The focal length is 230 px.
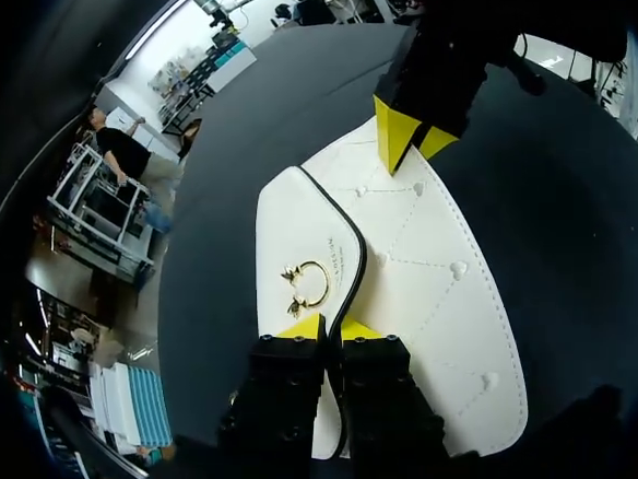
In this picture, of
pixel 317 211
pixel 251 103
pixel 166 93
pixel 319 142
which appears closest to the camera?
pixel 317 211

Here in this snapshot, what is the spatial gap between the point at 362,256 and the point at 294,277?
1.72 inches

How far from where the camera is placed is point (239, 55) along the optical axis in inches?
39.72

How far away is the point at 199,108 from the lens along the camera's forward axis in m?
4.020

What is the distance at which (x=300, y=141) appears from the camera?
0.290 m

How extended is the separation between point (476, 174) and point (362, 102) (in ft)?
0.613

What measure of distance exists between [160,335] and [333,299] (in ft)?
1.187

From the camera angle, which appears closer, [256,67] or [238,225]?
[238,225]

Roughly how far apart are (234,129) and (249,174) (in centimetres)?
24.6

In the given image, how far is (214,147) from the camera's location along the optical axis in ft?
1.642

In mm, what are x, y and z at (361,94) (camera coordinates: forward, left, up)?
(273, -57, 201)

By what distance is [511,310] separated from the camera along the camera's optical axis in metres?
0.101

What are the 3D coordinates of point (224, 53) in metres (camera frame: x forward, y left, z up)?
(3.168, 1.921, 3.647)

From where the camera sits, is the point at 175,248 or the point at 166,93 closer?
the point at 175,248

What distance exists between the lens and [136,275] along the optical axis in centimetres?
254.5

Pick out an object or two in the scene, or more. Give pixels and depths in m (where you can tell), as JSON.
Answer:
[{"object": "bag", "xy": [438, 270]}, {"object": "gold clasp", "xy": [305, 288], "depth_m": 0.124}]

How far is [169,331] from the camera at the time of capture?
284 millimetres

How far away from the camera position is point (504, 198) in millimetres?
129
